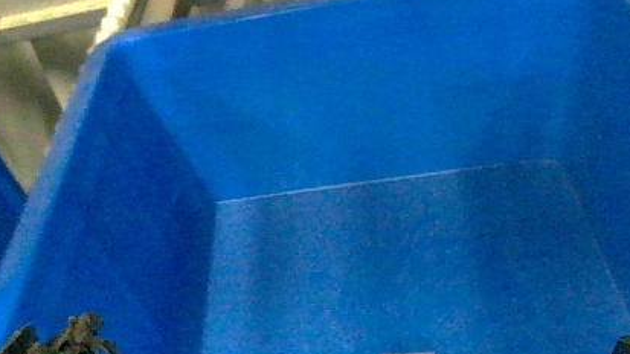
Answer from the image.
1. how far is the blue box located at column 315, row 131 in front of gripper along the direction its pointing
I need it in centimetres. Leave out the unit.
37.0
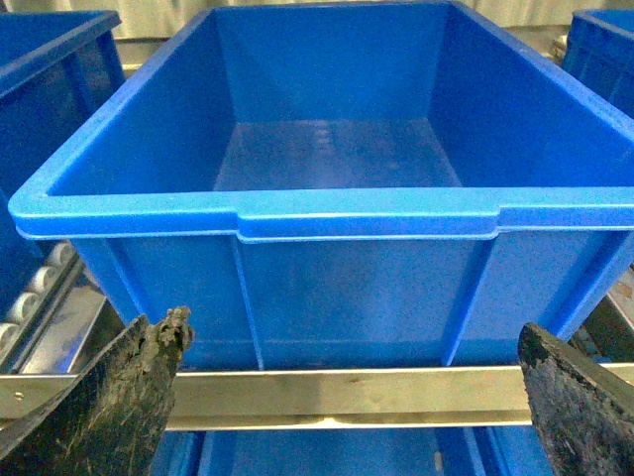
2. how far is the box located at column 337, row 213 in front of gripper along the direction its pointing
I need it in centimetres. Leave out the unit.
8.0
